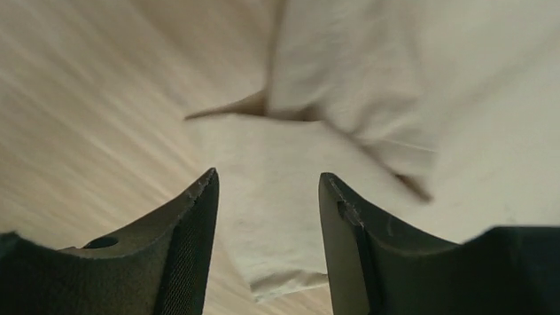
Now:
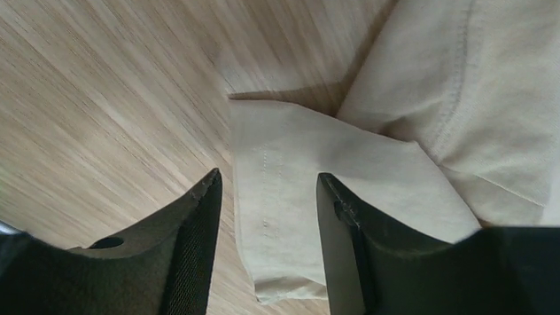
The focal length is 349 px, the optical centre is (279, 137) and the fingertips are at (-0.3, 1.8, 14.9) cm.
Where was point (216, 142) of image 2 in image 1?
[182, 156]
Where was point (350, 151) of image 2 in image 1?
[280, 139]
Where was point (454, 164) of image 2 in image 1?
[359, 134]
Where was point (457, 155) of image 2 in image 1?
[360, 127]
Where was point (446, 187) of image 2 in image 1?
[359, 153]
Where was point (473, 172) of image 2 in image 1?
[375, 137]
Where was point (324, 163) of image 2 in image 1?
[266, 154]
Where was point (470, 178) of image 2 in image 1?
[376, 142]
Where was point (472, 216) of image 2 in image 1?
[388, 172]
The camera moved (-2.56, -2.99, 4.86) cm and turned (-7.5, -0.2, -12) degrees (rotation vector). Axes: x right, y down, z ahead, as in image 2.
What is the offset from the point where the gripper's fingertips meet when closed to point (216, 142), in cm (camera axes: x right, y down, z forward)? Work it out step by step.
Same point in image 1: (182, 156)
Lens distortion: small
Corrected for the turn = (182, 156) rotated by (7.5, 0.2, 12) degrees = (186, 90)
Parallax in y = 90 − 142 = -52 px
Pixels from centre = 90 − 137 = -47 px
Depth = (focal length × move down − pixels from centre × move ahead) ÷ parallax = (349 × (-2.99) − (-47) × 4.86) ÷ (-52) = (-1043.51 − (-228.42)) ÷ (-52) = -815.09 ÷ (-52) = 15.7 cm
Right of the camera = (x − centre x) × depth ÷ focal length = (216 − 279) × 15.7 ÷ 349 = -2.8 cm
Down from the camera = (y − centre y) × depth ÷ focal length = (142 − 137) × 15.7 ÷ 349 = 0.2 cm
From the fingertips = (right, down, depth) − fingertips = (-2.8, 0.2, 15.7) − (-0.3, 1.8, 14.9) = (-2.5, -1.6, 0.8) cm
Is that point where the fingertips would close? no
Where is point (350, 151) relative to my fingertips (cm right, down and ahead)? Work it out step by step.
Same point in image 1: (280, 139)
Lens distortion: small
Corrected for the turn = (280, 139) rotated by (7.5, 0.2, 12) degrees = (286, 94)
Parallax in x = 286 − 350 = -64 px
Pixels from centre = 286 − 279 = 7 px
Depth = (focal length × move right − pixels from centre × move ahead) ÷ parallax = (349 × (-2.56) − 7 × 4.86) ÷ (-64) = (-893.44 − 34.02) ÷ (-64) = -927.46 ÷ (-64) = 14.5 cm
Right of the camera = (x − centre x) × depth ÷ focal length = (350 − 279) × 14.5 ÷ 349 = 2.9 cm
Down from the camera = (y − centre y) × depth ÷ focal length = (151 − 137) × 14.5 ÷ 349 = 0.6 cm
From the fingertips = (right, down, depth) − fingertips = (2.9, 0.6, 14.5) − (-0.3, 1.8, 14.9) = (3.2, -1.2, -0.4) cm
Is that point where the fingertips would close? maybe
